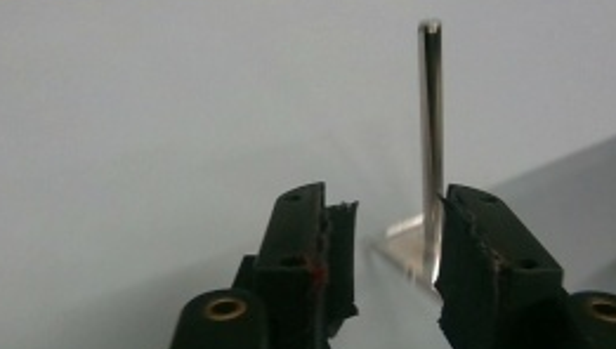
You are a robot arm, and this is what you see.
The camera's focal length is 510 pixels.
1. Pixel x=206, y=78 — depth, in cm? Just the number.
20.7
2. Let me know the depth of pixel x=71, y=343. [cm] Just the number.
13.4
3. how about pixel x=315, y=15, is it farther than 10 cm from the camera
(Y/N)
Y
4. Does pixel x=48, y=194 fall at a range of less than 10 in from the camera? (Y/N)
Y
